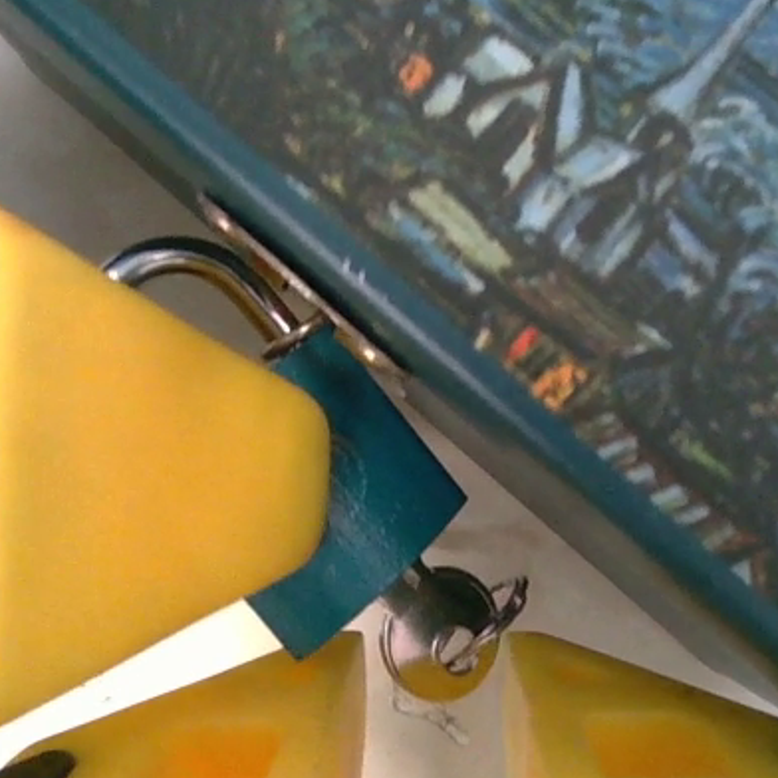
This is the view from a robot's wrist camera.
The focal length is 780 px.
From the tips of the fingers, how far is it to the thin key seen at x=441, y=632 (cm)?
0.9 centimetres
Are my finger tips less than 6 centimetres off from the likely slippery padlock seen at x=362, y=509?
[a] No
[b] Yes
[b] Yes
